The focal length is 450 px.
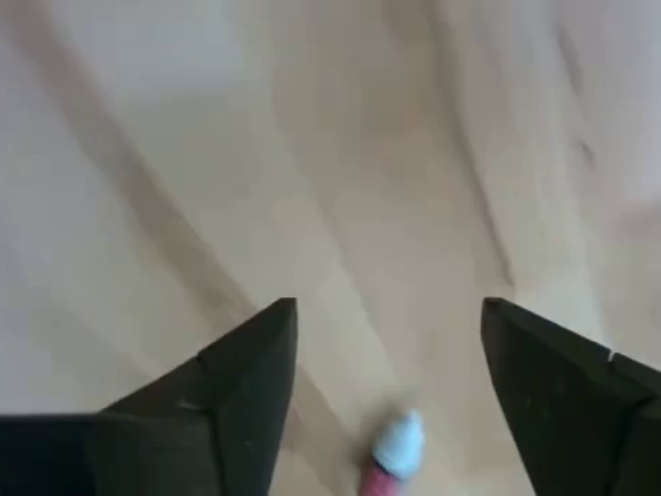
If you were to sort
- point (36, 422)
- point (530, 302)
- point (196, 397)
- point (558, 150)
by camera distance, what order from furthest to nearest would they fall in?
1. point (530, 302)
2. point (558, 150)
3. point (196, 397)
4. point (36, 422)

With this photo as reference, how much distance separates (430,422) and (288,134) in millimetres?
139

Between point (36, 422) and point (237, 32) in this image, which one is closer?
point (36, 422)

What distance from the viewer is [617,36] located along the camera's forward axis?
0.446 ft

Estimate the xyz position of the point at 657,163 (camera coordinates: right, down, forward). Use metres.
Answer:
(0.119, -0.031, 0.155)

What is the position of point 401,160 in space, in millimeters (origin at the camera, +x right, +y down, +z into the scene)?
(24, -29, 148)

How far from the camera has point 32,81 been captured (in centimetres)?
13.2

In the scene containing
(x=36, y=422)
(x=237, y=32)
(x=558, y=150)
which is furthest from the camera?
(x=558, y=150)

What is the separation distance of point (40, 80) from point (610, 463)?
16.3 centimetres

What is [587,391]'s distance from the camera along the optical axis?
0.224ft

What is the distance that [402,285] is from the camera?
16.8 cm

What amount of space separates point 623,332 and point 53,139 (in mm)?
226

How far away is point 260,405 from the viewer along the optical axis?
0.249 ft

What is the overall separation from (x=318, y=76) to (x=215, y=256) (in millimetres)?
70

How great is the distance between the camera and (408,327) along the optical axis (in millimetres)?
176

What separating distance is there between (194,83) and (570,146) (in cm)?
12.5

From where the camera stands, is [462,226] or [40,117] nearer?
[40,117]

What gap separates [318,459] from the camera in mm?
202

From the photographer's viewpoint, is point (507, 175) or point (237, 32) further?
point (507, 175)

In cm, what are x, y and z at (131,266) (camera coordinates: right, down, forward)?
(-6.8, 0.6, 15.8)

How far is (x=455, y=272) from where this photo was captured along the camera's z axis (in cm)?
16.7

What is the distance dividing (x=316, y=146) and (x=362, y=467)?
0.488 ft

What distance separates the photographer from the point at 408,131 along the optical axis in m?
0.144
